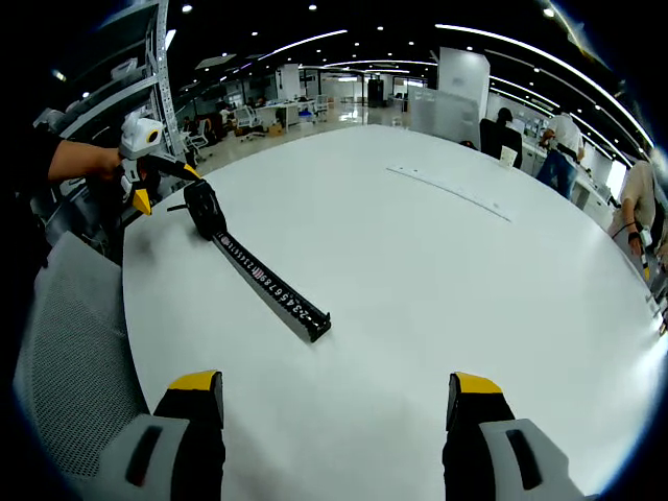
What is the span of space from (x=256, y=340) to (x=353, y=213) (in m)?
0.228

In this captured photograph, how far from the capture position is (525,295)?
0.674 ft

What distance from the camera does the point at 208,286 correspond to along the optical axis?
24.2 centimetres

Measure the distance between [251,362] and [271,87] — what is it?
5981 millimetres

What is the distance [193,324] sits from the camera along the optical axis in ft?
0.676

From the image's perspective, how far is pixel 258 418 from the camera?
14.4 cm

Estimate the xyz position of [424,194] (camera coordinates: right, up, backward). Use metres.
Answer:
(0.159, 0.128, -0.371)

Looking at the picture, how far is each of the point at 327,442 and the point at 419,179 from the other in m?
0.464

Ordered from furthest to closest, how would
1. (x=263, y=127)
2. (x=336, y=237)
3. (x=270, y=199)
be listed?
(x=263, y=127), (x=270, y=199), (x=336, y=237)

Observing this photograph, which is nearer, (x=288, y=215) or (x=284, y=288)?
(x=284, y=288)

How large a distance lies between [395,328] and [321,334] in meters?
0.070

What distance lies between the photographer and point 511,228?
0.984 feet

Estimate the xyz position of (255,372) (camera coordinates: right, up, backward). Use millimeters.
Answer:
(-75, -98, -173)

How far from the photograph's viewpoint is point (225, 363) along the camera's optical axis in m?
0.177

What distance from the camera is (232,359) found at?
18.0 centimetres

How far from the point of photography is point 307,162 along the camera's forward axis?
0.499 m

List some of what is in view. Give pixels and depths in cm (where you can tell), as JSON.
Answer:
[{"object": "blade", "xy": [273, 289], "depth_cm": 22.5}, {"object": "grey mesh chair", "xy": [73, 356]}]

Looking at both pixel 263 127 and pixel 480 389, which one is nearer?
pixel 480 389
